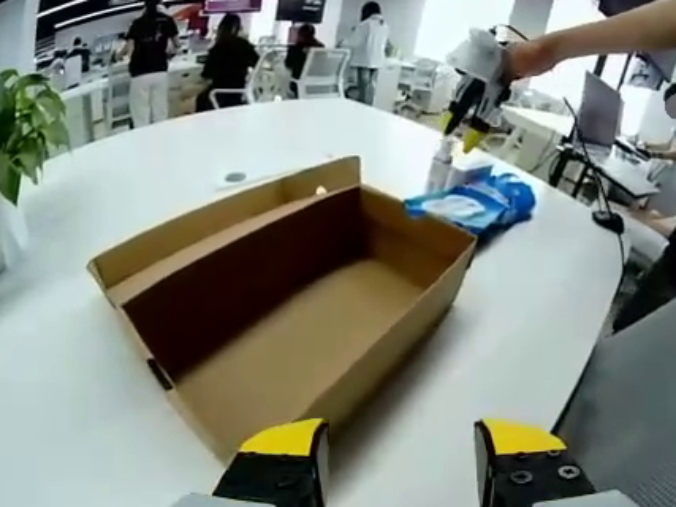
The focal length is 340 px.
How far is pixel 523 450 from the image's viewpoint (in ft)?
0.238

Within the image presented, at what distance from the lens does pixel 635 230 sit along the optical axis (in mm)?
1189

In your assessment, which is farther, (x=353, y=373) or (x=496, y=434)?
(x=353, y=373)

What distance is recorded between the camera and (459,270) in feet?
0.976

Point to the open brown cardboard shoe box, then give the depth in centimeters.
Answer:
(290, 303), 34.2 centimeters

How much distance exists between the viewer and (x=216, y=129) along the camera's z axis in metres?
0.823

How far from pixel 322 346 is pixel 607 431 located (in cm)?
28.0

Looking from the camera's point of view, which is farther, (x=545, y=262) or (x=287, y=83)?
(x=287, y=83)

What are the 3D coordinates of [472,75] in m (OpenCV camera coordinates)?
(0.177, -0.259, 0.400)

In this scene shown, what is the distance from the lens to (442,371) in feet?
0.940

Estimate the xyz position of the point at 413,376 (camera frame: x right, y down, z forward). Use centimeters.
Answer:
(6.6, 11.0, 28.1)

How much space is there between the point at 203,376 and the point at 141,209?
34.7cm

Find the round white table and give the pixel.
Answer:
(29, 406)

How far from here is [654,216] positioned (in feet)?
4.083

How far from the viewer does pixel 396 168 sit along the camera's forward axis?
675mm

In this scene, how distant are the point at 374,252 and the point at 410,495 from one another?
0.915 ft

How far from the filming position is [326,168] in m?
0.426

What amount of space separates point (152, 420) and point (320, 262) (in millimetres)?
246
